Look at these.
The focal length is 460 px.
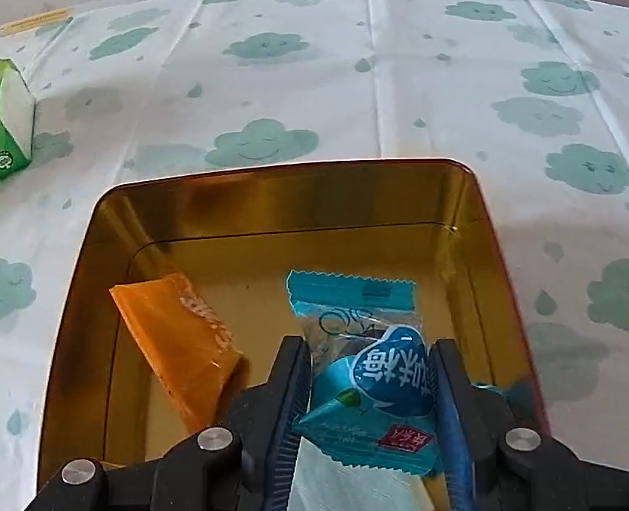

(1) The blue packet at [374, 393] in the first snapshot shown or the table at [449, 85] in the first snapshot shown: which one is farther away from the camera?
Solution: the table
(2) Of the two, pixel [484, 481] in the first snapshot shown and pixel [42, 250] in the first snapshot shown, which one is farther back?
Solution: pixel [42, 250] in the first snapshot shown
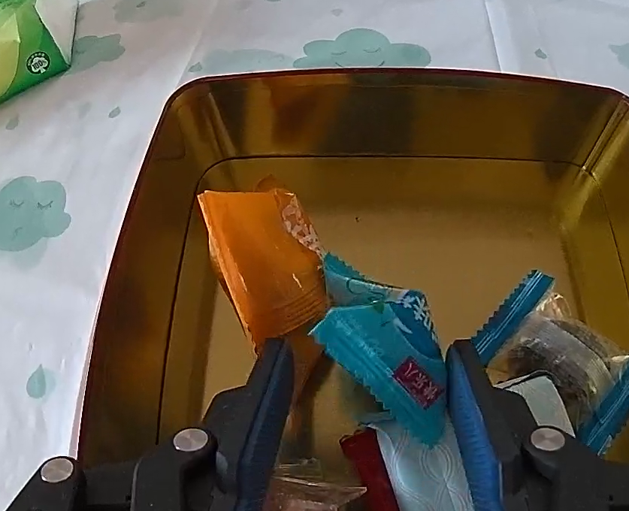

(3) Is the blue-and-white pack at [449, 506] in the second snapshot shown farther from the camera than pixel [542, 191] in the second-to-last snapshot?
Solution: no
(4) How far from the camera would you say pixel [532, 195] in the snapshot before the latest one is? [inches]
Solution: 9.6 inches
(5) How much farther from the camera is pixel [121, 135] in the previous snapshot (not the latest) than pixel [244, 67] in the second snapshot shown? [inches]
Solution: 2.9 inches
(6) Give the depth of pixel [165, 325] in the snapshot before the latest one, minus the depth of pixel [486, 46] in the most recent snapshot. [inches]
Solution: -2.0 inches
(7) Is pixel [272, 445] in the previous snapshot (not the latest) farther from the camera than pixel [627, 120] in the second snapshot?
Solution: no
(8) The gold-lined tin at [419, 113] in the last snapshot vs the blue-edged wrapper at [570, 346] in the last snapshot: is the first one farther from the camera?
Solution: yes
